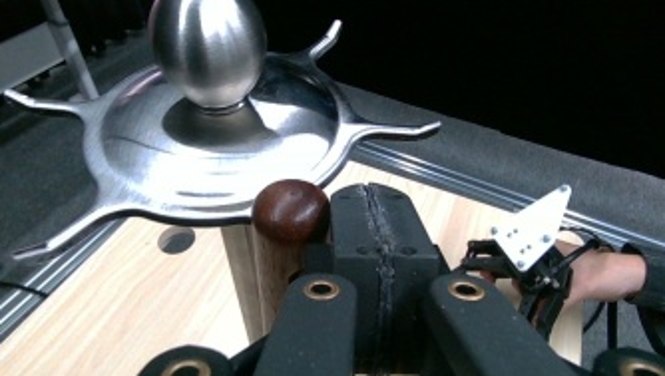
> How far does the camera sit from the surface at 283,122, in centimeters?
14.4 cm
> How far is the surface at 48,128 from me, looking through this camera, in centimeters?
182.4 cm
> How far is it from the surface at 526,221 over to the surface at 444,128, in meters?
1.467 m
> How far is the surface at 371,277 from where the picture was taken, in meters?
0.082 m
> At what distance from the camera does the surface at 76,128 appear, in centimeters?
183.0 cm
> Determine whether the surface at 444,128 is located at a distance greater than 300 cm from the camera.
no
